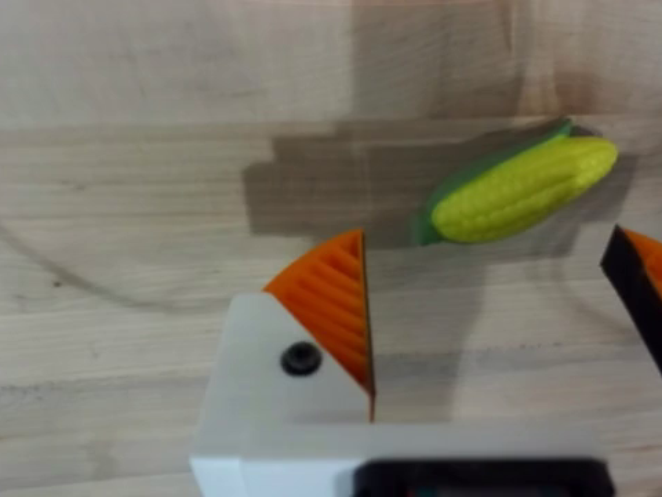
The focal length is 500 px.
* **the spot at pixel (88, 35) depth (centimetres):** 18.2
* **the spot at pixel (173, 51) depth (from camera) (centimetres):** 18.5
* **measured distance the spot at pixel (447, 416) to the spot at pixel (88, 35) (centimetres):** 25.1
